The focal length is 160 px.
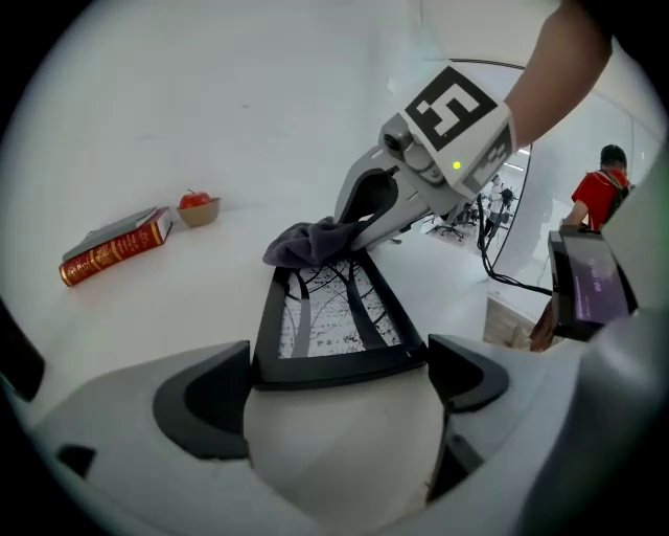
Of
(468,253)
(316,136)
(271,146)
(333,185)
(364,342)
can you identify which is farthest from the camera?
(333,185)

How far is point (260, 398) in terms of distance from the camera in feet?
0.239

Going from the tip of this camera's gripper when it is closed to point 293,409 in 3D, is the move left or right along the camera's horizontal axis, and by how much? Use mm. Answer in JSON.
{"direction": "left", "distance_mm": 33}

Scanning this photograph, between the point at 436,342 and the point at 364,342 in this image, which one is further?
the point at 364,342

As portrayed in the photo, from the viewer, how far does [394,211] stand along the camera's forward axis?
0.145m

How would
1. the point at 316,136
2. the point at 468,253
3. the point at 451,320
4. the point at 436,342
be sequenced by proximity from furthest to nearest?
the point at 316,136 → the point at 468,253 → the point at 451,320 → the point at 436,342

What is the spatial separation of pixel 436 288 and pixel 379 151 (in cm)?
17.5

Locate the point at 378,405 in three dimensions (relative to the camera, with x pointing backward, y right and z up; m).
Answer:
(-0.077, 0.026, -0.085)

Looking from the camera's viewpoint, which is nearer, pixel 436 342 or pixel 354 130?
pixel 436 342

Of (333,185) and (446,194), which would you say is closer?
(446,194)

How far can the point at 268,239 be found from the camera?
0.863 ft

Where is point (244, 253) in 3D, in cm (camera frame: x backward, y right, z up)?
(-21.6, -13.8, 2.0)

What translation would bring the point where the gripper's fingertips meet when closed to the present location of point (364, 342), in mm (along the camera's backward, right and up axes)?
(4, 12, -1)

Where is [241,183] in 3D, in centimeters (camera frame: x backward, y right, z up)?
(-42.4, -30.1, 26.5)

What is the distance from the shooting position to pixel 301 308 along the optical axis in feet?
0.404

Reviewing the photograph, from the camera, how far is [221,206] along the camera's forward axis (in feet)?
1.349

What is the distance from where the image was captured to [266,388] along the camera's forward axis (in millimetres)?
81

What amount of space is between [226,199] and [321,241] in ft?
1.505

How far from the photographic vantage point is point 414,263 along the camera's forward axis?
224 millimetres

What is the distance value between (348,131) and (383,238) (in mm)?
699

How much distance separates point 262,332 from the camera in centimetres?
10.5

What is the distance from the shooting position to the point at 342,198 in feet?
0.613

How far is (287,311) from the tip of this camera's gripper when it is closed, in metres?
0.051

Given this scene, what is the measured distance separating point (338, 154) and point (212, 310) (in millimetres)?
719

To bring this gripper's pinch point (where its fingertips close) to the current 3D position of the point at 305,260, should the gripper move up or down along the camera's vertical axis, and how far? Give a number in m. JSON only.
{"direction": "up", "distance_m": 0.061}

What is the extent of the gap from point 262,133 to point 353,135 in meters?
0.414

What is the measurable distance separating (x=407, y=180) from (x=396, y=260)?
0.122 m
